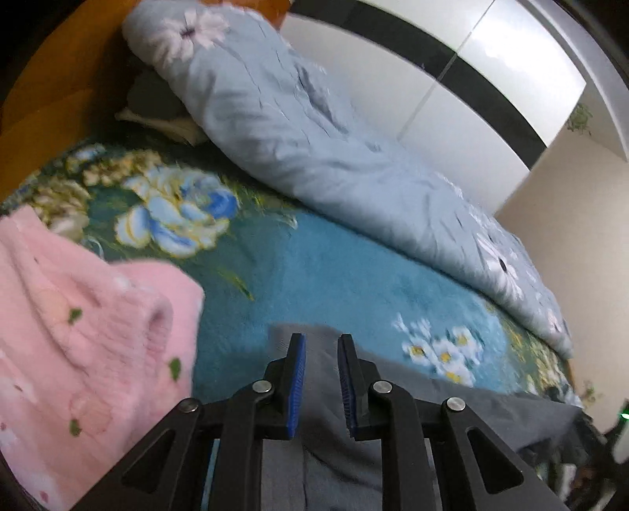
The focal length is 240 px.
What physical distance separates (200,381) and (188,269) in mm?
128

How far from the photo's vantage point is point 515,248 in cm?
97.6

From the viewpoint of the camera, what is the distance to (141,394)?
0.10 meters

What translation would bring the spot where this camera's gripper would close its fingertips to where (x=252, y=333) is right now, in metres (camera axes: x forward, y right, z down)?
(0.107, -0.067, 0.025)

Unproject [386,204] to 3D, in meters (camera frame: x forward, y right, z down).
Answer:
(0.438, 0.132, -0.138)

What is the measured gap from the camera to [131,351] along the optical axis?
0.09m

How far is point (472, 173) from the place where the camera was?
4.581ft

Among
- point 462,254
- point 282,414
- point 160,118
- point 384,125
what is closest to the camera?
point 282,414

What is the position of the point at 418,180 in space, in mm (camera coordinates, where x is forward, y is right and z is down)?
(610, 288, -273)

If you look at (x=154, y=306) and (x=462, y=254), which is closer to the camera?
(x=154, y=306)

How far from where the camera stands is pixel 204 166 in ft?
1.22

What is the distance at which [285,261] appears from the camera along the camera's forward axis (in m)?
0.32

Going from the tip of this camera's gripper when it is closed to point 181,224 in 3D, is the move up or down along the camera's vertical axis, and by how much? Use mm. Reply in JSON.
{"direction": "up", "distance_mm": 103}

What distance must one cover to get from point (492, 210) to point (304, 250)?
1.95 meters

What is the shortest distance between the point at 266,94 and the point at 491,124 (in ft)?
5.47

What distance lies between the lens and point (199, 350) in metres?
0.20

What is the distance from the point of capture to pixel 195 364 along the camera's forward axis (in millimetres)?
190

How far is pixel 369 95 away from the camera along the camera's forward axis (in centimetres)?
118.7

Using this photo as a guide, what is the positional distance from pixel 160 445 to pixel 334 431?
0.19 metres

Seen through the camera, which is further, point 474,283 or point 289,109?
point 474,283

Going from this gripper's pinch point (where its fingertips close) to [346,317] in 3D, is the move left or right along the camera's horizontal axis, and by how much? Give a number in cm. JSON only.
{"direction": "right", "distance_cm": 3.6}

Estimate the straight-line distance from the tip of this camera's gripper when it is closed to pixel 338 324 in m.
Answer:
0.17

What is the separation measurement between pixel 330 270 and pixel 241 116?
289 millimetres

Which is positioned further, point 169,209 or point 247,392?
point 169,209

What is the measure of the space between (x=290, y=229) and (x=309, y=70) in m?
0.54

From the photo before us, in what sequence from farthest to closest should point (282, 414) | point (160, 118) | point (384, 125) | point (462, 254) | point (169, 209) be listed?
point (384, 125) → point (462, 254) → point (160, 118) → point (169, 209) → point (282, 414)

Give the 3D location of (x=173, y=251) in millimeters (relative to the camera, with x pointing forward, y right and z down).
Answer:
(251, -174, -29)
